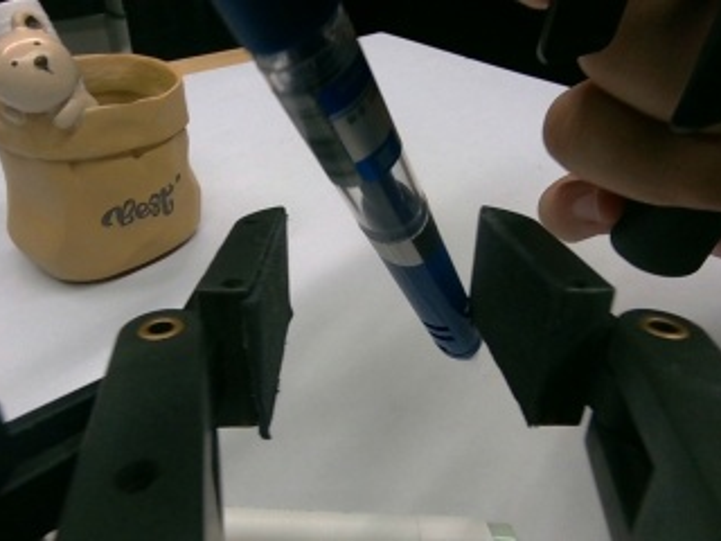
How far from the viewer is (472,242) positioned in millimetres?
273

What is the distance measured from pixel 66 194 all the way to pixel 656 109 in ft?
0.641

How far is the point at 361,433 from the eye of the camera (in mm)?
172

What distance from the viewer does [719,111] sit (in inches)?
2.81

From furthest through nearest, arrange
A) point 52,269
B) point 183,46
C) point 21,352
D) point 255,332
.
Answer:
point 183,46
point 52,269
point 21,352
point 255,332

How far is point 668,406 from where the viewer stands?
60 millimetres

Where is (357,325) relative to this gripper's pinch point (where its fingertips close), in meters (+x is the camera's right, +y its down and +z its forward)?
(-0.003, 0.029, 0.106)

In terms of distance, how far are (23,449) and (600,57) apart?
122 mm

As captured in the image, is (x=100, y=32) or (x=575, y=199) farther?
(x=100, y=32)

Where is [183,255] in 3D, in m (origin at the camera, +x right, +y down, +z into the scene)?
(-0.088, -0.007, 0.239)

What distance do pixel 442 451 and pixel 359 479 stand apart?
3.1 centimetres

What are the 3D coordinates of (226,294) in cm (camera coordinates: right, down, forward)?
(-2.1, 0.4, 7.5)

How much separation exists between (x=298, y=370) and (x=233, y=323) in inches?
4.71

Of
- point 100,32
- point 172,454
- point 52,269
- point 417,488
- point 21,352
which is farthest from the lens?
point 100,32

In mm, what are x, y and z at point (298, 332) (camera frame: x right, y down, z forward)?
(-26, 26, 207)

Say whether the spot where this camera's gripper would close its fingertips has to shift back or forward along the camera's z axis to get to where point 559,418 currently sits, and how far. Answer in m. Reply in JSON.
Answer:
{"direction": "back", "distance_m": 0.021}

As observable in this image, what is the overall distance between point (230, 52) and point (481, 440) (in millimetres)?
528

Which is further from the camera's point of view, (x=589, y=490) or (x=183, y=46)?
(x=183, y=46)

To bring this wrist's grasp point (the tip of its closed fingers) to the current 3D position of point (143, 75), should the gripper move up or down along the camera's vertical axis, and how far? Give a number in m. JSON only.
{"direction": "up", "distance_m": 0.088}

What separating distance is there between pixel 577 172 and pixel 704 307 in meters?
0.178

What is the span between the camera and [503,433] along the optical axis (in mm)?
177

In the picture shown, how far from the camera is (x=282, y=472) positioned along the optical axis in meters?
0.158

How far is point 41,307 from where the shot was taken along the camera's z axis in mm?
202

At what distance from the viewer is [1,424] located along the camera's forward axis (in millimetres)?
59

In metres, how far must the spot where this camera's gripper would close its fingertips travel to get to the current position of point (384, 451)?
0.090

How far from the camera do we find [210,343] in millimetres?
76
